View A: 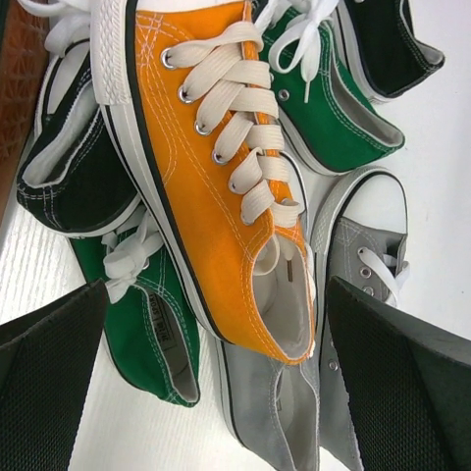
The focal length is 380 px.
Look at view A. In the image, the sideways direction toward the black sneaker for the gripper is left.
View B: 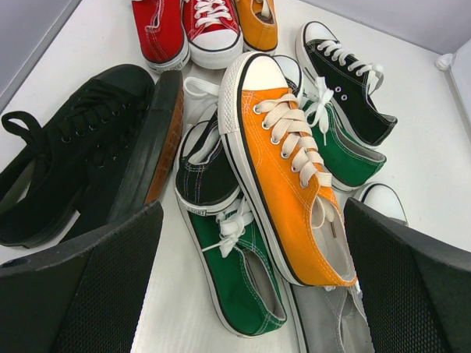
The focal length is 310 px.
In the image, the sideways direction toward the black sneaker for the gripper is right.
